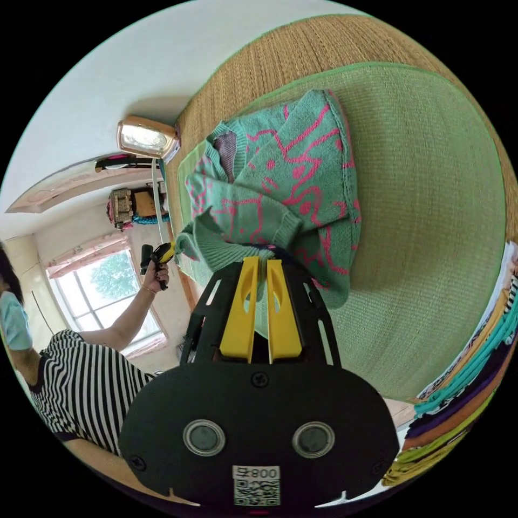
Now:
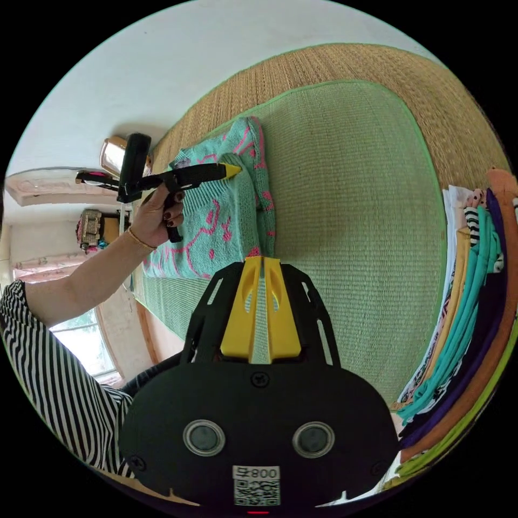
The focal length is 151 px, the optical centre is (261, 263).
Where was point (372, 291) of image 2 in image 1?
[431, 315]
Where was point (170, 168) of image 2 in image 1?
[208, 143]
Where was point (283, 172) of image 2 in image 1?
[374, 175]
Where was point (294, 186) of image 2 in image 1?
[387, 198]
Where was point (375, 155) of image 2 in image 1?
[468, 188]
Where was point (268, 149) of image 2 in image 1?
[352, 138]
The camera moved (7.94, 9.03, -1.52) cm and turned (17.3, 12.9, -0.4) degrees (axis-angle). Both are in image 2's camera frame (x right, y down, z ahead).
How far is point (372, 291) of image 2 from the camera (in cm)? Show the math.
In image 1: (431, 315)
Lens distortion: too large to triangulate
Depth ≈ 17.5 cm
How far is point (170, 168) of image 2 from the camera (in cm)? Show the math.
In image 1: (208, 143)
Lens distortion: too large to triangulate
Depth ≈ 40.7 cm
